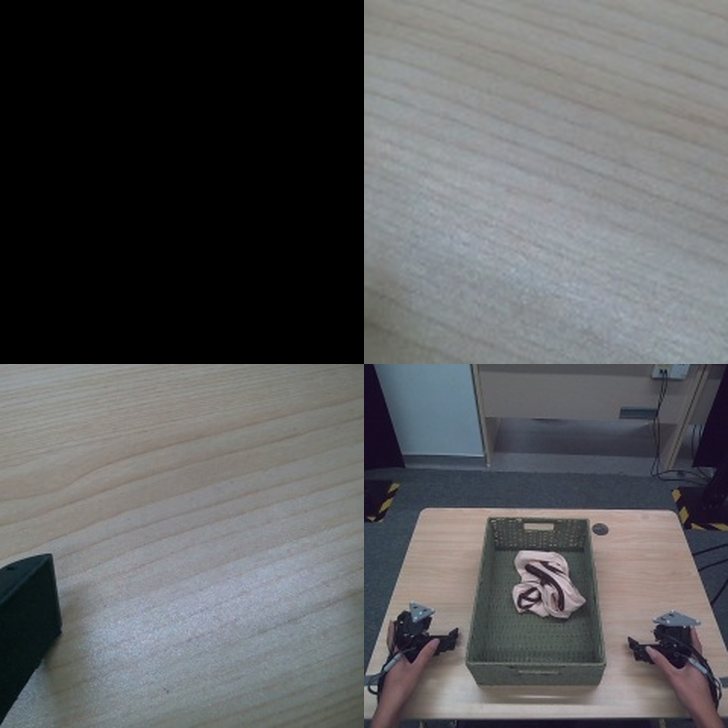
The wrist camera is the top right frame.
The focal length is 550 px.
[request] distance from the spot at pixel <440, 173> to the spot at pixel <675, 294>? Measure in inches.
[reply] 2.1 inches
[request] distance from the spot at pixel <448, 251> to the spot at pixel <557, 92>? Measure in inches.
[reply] 1.7 inches
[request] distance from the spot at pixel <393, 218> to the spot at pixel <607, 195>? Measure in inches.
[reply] 1.7 inches
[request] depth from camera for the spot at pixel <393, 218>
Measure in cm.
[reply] 11.2 centimeters
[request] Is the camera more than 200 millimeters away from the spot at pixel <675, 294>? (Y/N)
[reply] N
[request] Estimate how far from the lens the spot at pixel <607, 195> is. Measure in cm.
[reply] 11.3 centimeters
